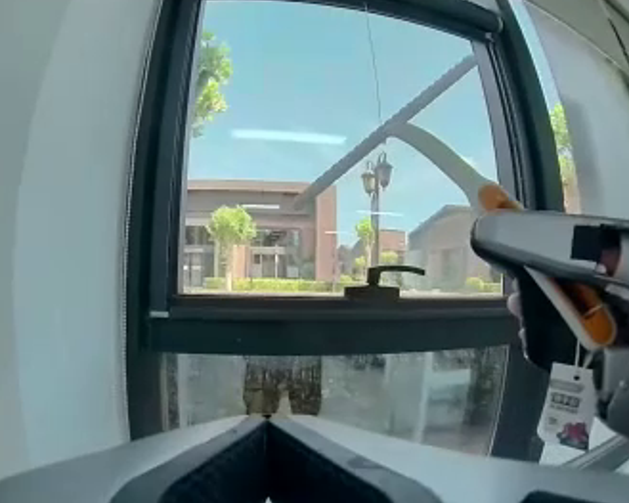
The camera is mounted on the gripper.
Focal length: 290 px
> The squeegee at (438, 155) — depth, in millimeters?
about 731 mm
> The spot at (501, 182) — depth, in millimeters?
about 712 mm
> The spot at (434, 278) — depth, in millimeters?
about 703 mm
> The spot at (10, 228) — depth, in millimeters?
about 179 mm
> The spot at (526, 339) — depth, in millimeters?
about 185 mm
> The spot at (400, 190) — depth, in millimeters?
about 703 mm
